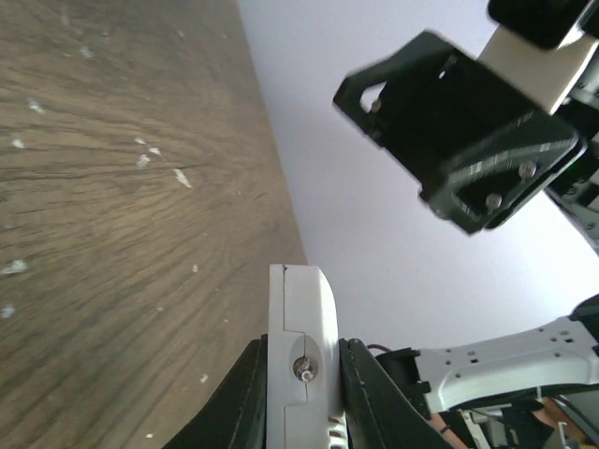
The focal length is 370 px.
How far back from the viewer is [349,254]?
2.475 feet

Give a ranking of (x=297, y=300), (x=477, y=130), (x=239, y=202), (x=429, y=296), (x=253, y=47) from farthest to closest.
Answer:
(x=429, y=296)
(x=253, y=47)
(x=239, y=202)
(x=477, y=130)
(x=297, y=300)

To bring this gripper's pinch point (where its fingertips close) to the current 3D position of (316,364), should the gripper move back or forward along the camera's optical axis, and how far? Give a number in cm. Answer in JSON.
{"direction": "back", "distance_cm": 2.1}

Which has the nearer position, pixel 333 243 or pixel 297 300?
pixel 297 300

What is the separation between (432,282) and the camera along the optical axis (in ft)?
2.440

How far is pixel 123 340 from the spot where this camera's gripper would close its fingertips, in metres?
0.128

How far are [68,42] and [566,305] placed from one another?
0.873 meters

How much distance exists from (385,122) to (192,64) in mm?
243

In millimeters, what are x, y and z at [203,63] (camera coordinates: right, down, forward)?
(-110, -181, 400)

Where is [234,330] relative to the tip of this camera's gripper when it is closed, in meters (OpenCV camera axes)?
(-0.060, 0.054, 0.221)

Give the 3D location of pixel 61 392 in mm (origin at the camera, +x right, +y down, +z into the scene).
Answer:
(-95, 65, 142)

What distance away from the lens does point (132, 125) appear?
23.5 centimetres

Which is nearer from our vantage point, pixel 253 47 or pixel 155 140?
pixel 155 140

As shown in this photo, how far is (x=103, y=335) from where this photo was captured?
0.170 meters

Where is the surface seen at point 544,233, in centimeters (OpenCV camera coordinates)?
(45.7, 1.1, 68.8)

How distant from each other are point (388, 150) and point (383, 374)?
17.5 centimetres

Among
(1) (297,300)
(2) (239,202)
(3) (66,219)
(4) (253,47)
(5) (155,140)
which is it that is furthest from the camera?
(4) (253,47)

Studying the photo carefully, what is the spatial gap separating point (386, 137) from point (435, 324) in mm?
642

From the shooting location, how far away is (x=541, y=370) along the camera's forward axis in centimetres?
40.7

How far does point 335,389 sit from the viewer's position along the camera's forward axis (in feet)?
0.210

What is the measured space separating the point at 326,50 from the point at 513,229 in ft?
1.602

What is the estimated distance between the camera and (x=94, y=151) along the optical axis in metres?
0.195

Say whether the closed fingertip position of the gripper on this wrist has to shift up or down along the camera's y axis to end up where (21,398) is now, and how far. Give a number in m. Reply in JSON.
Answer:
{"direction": "down", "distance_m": 0.025}

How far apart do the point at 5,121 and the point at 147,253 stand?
9.8cm

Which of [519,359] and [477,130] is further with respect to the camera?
[519,359]

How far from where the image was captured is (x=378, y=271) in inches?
29.70

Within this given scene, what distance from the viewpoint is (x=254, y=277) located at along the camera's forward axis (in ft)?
1.310
